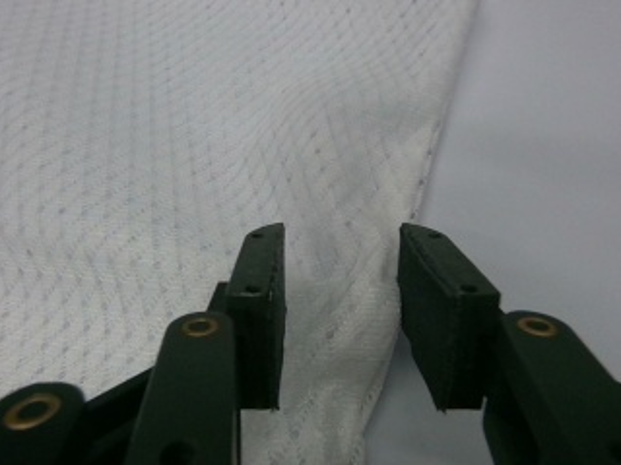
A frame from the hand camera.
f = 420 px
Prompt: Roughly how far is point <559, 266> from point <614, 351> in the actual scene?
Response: 25 mm.

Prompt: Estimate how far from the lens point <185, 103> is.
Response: 155 mm.

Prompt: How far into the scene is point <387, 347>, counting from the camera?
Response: 91 mm.

